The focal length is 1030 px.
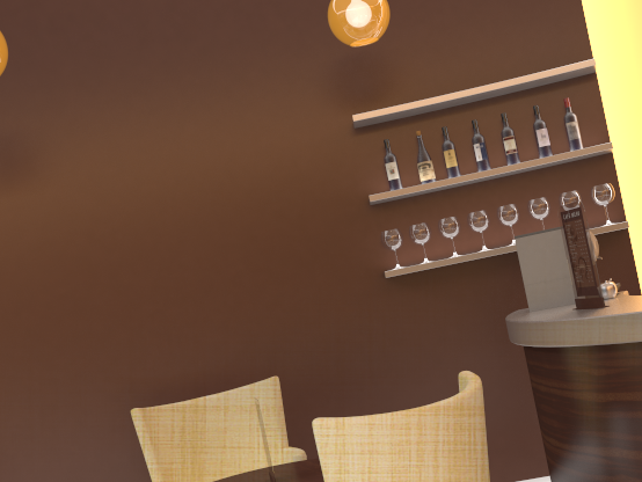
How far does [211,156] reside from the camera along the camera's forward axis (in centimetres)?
584

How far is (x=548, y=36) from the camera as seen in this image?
574cm

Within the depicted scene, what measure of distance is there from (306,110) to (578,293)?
2323mm

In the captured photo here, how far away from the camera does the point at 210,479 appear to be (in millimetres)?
4928

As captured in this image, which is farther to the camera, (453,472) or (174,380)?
(174,380)

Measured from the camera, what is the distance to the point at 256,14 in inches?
233

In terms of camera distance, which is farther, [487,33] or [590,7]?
[590,7]

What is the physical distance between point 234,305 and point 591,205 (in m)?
2.05

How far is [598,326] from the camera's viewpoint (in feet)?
11.5

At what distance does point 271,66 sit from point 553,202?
5.76 ft

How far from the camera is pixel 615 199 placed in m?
5.65

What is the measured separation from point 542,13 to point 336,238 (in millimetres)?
1678

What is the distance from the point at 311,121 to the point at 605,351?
2.74 m

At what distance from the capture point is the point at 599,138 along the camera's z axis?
567 cm

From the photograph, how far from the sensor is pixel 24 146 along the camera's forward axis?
223 inches

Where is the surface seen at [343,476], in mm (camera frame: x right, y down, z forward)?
(65, 680, 2931)

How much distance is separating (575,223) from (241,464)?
2.04 meters

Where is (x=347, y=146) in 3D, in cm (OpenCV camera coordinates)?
(15, -53, 587)

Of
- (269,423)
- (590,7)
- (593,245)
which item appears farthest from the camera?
(590,7)

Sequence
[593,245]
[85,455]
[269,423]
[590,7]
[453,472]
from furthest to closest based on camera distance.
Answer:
[590,7] → [85,455] → [269,423] → [593,245] → [453,472]

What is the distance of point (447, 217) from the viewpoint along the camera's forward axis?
5822mm

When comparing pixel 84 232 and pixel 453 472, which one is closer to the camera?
pixel 453 472

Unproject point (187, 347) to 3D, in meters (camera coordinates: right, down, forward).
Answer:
(-0.75, 0.60, 5.74)
